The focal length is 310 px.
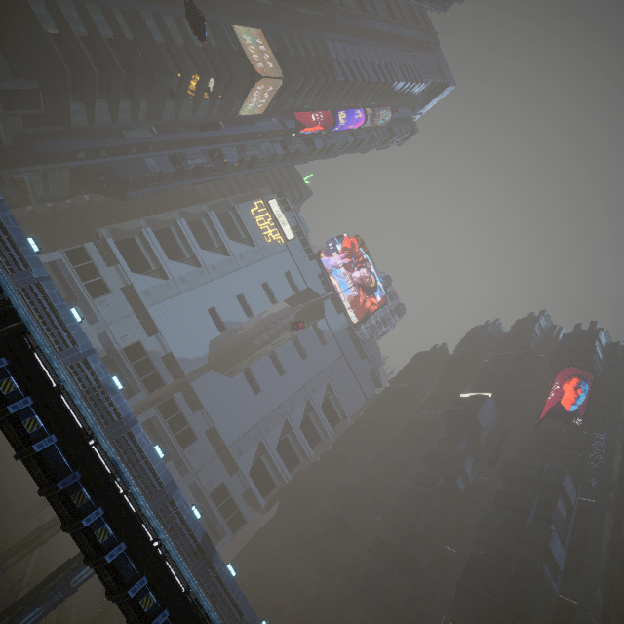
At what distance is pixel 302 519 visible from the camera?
55406mm

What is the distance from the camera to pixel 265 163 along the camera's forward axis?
65.4 meters

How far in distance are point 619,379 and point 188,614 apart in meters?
67.8

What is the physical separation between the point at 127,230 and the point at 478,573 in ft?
216

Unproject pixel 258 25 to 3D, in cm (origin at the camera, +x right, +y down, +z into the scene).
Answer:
(-865, -4660, 5081)

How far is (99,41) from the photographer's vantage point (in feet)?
118

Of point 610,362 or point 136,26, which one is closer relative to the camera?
point 136,26

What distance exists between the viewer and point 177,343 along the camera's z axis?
164 feet

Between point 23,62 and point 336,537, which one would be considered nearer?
point 23,62

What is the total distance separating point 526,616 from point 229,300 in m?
52.9

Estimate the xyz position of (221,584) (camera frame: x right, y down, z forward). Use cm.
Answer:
(-691, 2089, 2392)

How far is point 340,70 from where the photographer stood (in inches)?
2488

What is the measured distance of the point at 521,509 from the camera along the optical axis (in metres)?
35.9

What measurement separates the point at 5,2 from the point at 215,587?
190 feet

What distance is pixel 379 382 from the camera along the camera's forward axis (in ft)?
240

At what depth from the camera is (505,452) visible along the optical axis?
48.6 m

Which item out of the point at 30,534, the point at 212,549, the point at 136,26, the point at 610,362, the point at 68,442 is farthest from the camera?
the point at 610,362

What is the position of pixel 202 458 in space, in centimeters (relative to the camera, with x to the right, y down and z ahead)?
(-1702, 2277, 4841)

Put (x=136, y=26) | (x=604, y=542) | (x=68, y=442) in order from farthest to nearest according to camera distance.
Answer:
(x=136, y=26) > (x=604, y=542) > (x=68, y=442)

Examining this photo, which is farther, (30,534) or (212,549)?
(30,534)

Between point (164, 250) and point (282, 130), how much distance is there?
111 ft

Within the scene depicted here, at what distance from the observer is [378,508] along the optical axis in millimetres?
49812

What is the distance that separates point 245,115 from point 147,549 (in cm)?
6412
